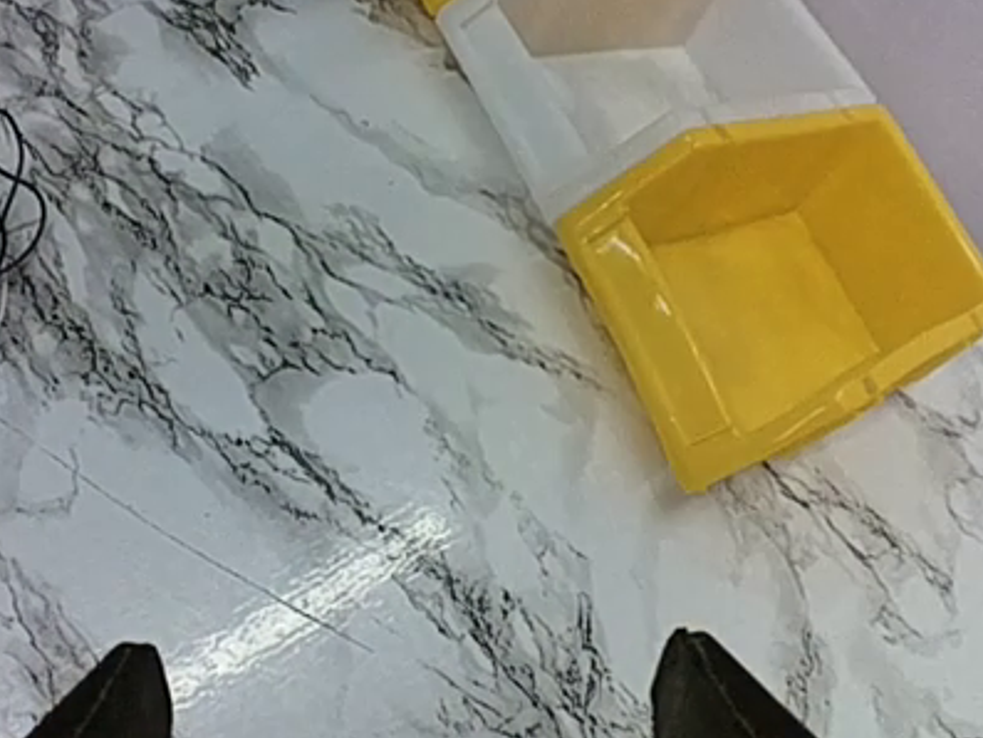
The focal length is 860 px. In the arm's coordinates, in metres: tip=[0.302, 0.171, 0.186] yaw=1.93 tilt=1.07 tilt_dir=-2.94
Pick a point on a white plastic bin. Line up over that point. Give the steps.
White plastic bin: pixel (602, 45)
Going straight down, the gripper lands at: (257, 733)
Gap right in the image ~ 0.157 m
Gap up in the image ~ 0.332 m
Image right, in the arm's axes = (cos(yaw), sin(yaw)) = (cos(1.93), sin(1.93)) = (-0.352, 0.936)
Image up, in the arm's axes = (-sin(yaw), cos(yaw)) = (-0.936, -0.352)
Move = gap right * image right + gap up * image up = 0.157 * (-0.352, 0.936) + 0.332 * (-0.936, -0.352) = (-0.366, 0.030) m
Target = tip + move = (0.302, 0.171) + (-0.366, 0.030) = (-0.064, 0.201) m
Length of the move = sqrt((-0.366)**2 + 0.030**2) = 0.367 m
Lined up to begin with (within 0.02 m)? 0.367 >= 0.02, so no
